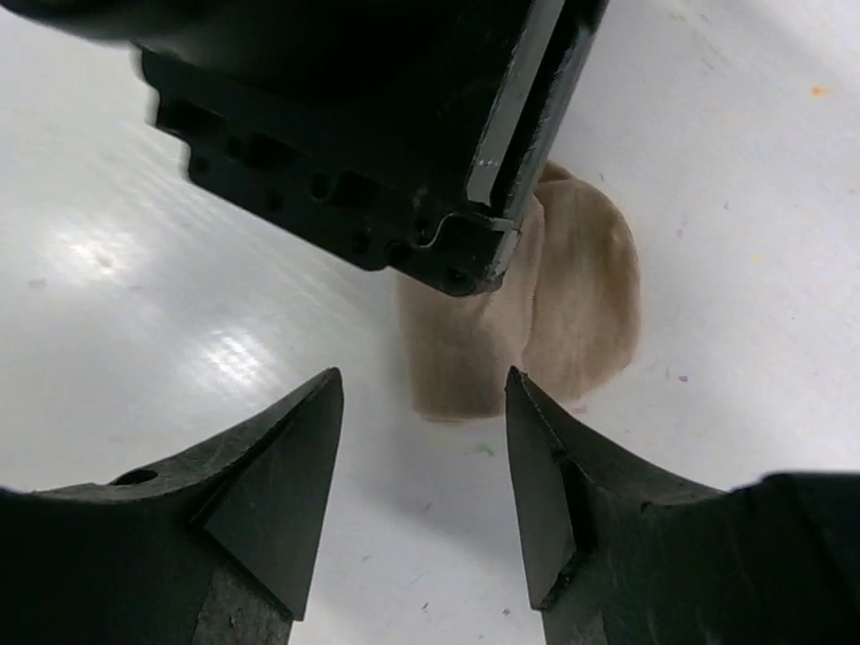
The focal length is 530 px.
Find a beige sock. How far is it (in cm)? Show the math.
Location: (559, 321)
Opposite edges: (413, 397), (629, 232)
Span in pixels = sqrt((629 - 413)^2 + (397 - 232)^2) = 272 px
Actual span ≈ 9.1 cm
Distance = focal length * actual span / span in pixels = 530 * 9.1 / 272 = 17.7 cm
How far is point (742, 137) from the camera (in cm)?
19.8
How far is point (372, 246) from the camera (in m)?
0.089
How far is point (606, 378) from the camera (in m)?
0.192
